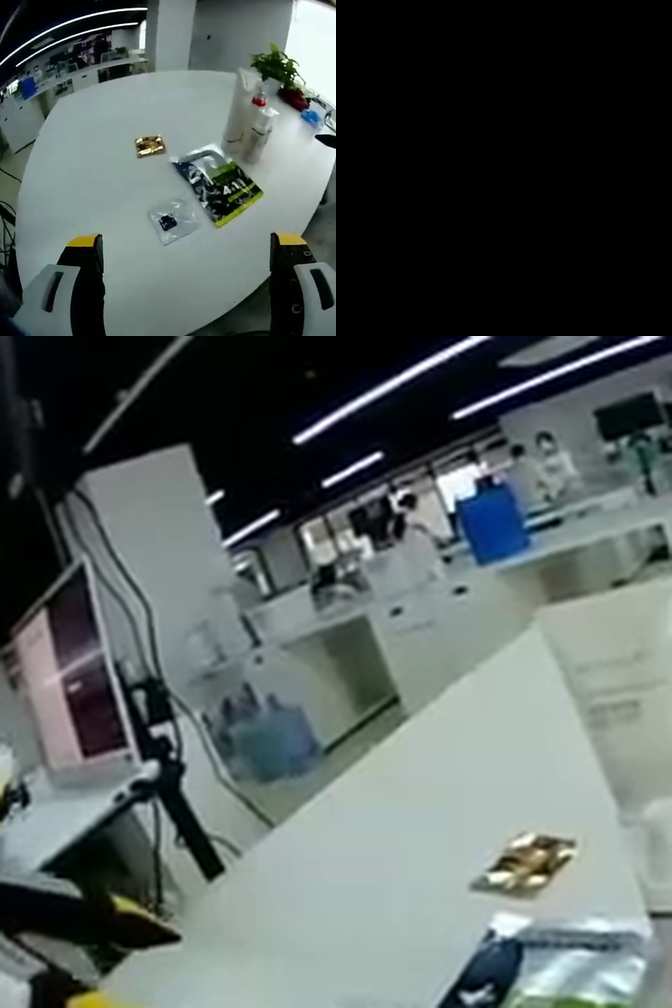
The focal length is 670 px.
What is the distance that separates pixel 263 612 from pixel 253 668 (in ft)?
1.144

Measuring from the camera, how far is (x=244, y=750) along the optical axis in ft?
12.659

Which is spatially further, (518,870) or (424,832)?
(424,832)

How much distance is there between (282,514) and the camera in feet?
19.210

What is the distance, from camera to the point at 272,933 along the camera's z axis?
514 mm

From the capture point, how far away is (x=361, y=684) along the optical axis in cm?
418.7

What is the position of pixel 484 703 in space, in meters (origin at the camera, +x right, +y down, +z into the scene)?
(0.197, 0.042, 0.867)

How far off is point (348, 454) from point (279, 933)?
5.514m

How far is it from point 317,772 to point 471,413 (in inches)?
135.45

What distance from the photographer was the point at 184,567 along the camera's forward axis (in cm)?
466.5

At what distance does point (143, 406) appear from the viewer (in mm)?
4292

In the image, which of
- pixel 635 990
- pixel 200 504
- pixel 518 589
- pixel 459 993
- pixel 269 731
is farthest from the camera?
pixel 200 504

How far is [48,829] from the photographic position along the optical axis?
0.708 meters

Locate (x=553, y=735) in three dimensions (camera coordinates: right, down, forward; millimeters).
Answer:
(216, 63, 634)

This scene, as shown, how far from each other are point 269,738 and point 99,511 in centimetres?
209.2

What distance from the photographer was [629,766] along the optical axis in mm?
240

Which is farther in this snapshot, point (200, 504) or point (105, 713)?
point (200, 504)

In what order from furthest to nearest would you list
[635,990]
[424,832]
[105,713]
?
1. [105,713]
2. [424,832]
3. [635,990]

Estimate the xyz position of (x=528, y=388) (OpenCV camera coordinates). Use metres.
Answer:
(1.472, -2.427, 5.073)

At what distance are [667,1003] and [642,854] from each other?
10.7 centimetres

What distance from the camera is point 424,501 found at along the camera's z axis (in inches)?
213.81

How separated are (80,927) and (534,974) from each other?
0.248m

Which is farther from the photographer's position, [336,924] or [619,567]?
[619,567]
